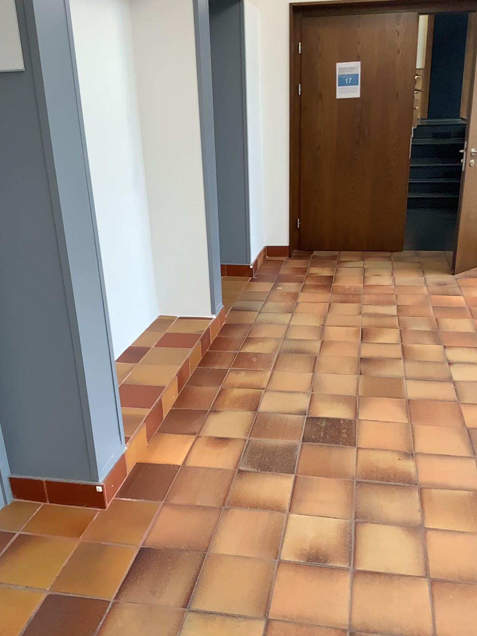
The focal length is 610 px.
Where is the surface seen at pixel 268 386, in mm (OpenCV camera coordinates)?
(167, 372, 3347)

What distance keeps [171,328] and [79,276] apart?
1791 mm

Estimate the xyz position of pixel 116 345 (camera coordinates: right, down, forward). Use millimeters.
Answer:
(-711, 161, 3581)

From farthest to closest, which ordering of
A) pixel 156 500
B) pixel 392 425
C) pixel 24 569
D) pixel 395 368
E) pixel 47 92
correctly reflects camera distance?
pixel 395 368 → pixel 392 425 → pixel 156 500 → pixel 24 569 → pixel 47 92

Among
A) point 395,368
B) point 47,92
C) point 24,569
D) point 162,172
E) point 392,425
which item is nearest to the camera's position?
point 47,92

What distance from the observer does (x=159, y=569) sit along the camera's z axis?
2055mm

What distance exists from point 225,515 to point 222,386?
1120 mm

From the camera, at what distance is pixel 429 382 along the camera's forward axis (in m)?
3.30

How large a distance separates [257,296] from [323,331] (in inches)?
34.9

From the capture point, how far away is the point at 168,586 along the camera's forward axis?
1982 mm

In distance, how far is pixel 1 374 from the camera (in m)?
2.31

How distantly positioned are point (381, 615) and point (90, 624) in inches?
34.7

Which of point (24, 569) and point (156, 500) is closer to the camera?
point (24, 569)

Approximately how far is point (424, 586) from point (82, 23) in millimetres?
2839

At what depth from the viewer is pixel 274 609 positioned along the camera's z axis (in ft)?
6.16

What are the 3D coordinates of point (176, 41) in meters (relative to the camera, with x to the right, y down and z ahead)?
(-0.35, -1.59, 3.55)

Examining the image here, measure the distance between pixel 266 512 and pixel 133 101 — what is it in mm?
2478

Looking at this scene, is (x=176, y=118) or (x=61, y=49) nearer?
(x=61, y=49)

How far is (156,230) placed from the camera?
3.90 m

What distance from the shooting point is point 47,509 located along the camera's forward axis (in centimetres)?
238

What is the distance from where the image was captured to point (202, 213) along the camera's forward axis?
156 inches

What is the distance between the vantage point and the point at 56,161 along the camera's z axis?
2.00 m
